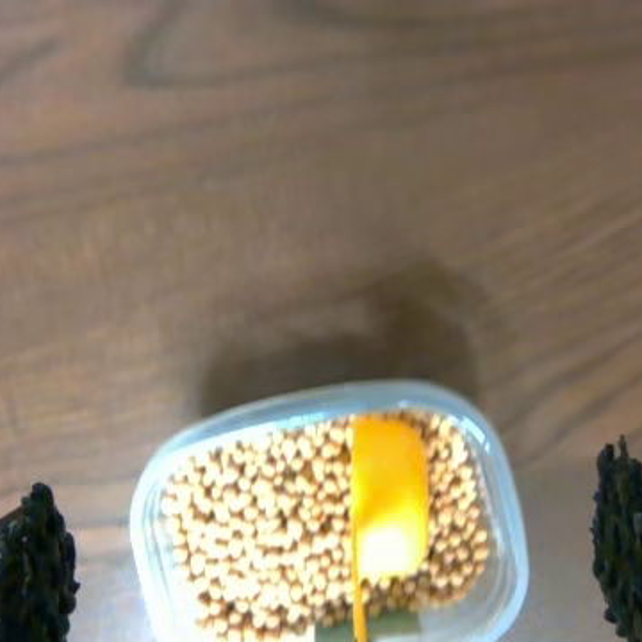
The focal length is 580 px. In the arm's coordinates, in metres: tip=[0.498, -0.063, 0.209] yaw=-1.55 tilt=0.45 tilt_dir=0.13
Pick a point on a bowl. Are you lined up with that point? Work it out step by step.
Bowl: pixel (309, 402)
Going straight down, the gripper lands at: (330, 408)
Gap right in the picture ≈ -0.009 m
Gap up in the picture ≈ 0.002 m
Picture right, in the arm's axes = (cos(yaw), sin(yaw)) = (cos(-1.55), sin(-1.55)) = (0.021, -1.000)
Picture up, in the arm's axes = (-sin(yaw), cos(yaw)) = (1.000, 0.021)
Move = gap right × picture right + gap up × picture up = -0.009 × (0.021, -1.000) + 0.002 × (1.000, 0.021) = (0.002, 0.009) m
Goal = tip + move = (0.498, -0.063) + (0.002, 0.009) = (0.500, -0.054) m
Distance to move = √(0.002² + 0.009²) = 0.009 m
Lined up (within 0.02 m)? 0.009 < 0.02, so yes
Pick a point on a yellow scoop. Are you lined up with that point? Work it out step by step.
Yellow scoop: pixel (389, 452)
Going straight down, the gripper lands at: (330, 408)
Gap right in the picture ≈ 0.024 m
Gap up in the picture ≈ -0.015 m
Picture right, in the arm's axes = (cos(yaw), sin(yaw)) = (cos(-1.55), sin(-1.55)) = (0.021, -1.000)
Picture up, in the arm's axes = (-sin(yaw), cos(yaw)) = (1.000, 0.021)
Move = gap right × picture right + gap up × picture up = 0.024 × (0.021, -1.000) + (-0.015) × (1.000, 0.021) = (-0.014, -0.024) m
Goal = tip + move = (0.498, -0.063) + (-0.014, -0.024) = (0.484, -0.087) m
Distance to move = √((-0.014)² + (-0.024)²) = 0.028 m
Lined up (within 0.02 m)? 0.028 ≥ 0.02, so no
